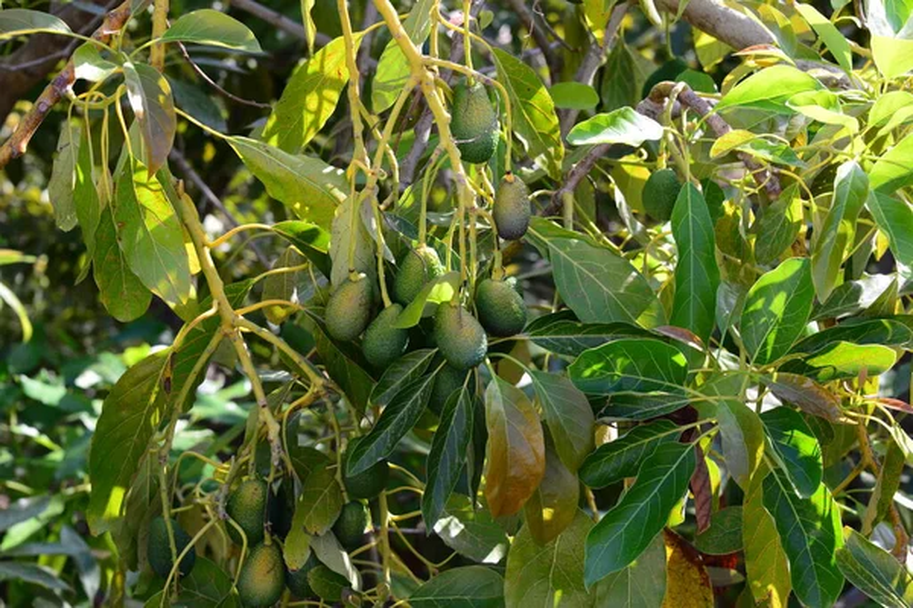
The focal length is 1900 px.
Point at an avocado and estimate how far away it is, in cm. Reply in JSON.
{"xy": [473, 122], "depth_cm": 208.5}
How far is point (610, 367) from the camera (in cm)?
199.9
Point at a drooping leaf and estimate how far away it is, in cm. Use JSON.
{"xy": [694, 265], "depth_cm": 209.0}
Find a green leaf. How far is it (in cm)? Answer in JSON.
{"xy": [124, 437], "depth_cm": 234.9}
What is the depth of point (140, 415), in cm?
235.2
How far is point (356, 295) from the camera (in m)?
2.089
